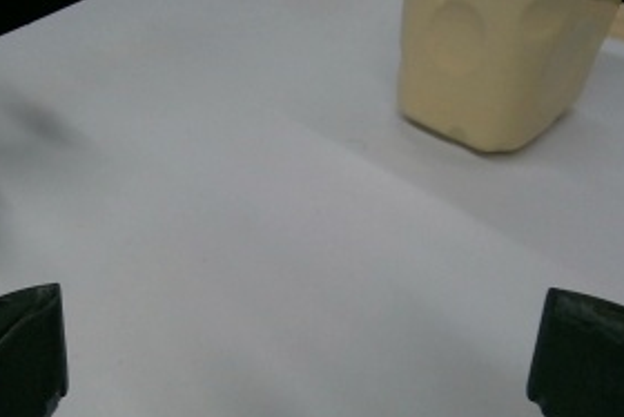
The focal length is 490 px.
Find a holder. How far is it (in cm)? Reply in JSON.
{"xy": [495, 65], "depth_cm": 22.4}
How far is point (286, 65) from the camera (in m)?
0.36
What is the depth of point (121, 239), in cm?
27.1
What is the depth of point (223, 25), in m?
0.42
